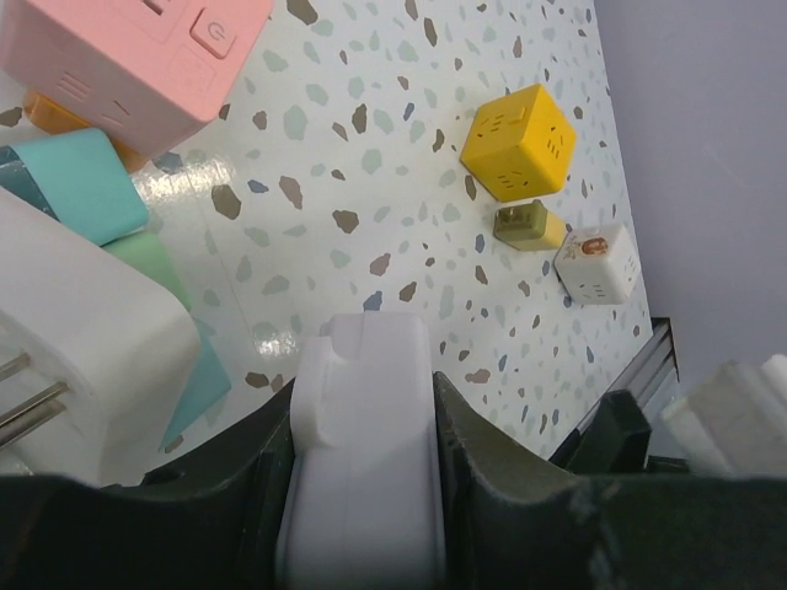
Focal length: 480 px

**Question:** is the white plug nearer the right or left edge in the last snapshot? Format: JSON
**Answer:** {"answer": "left"}

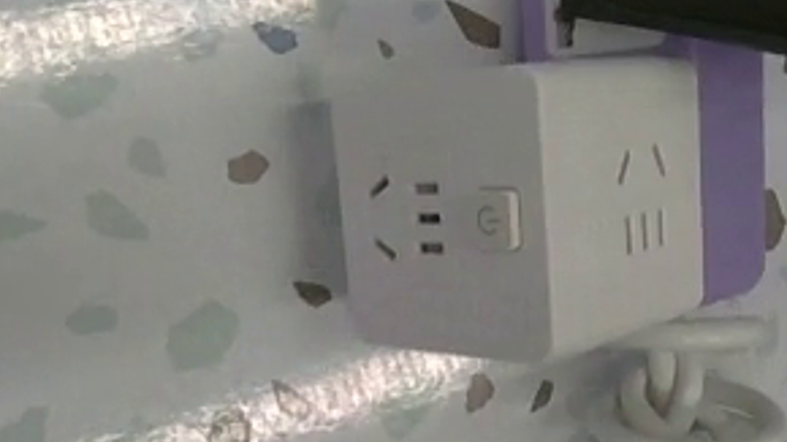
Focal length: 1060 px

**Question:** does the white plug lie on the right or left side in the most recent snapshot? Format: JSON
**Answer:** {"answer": "right"}

